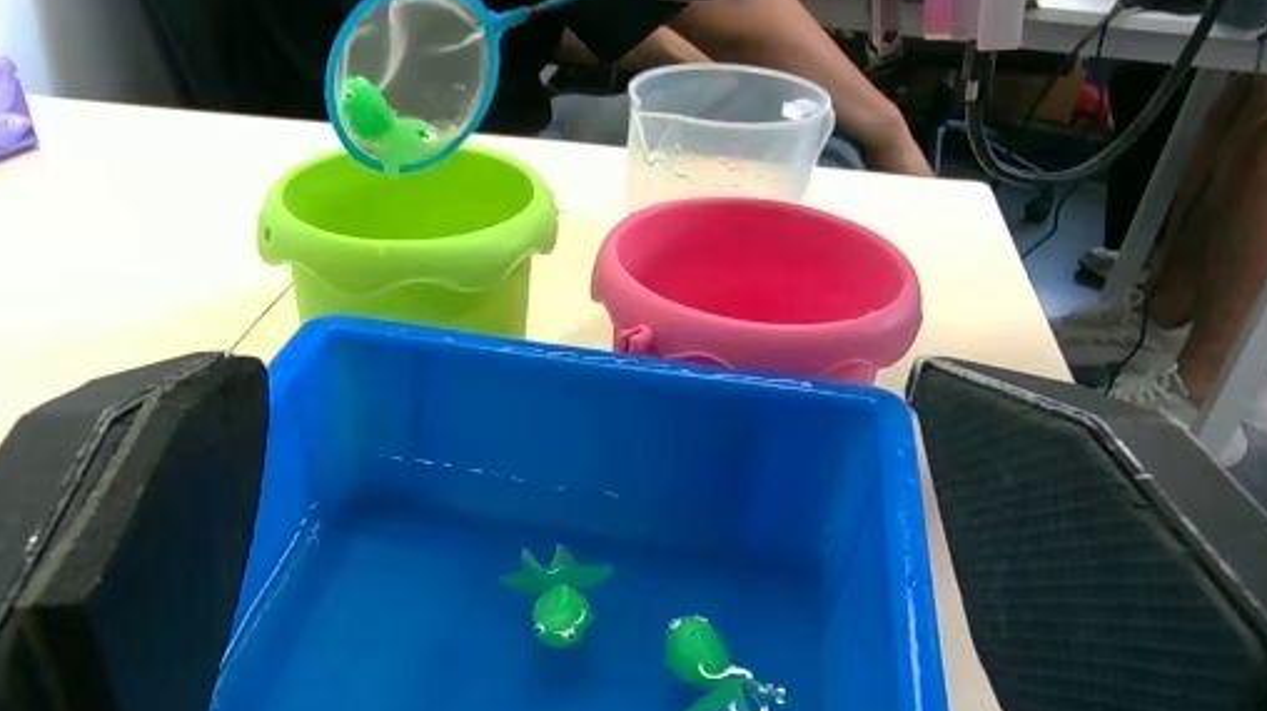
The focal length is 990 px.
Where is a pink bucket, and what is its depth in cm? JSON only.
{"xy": [734, 283], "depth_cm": 41.0}
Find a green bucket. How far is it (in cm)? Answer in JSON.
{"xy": [430, 245], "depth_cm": 34.7}
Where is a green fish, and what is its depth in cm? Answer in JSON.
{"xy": [564, 614], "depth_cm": 29.4}
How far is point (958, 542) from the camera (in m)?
0.092
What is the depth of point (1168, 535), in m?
0.063
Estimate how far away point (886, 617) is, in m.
0.230
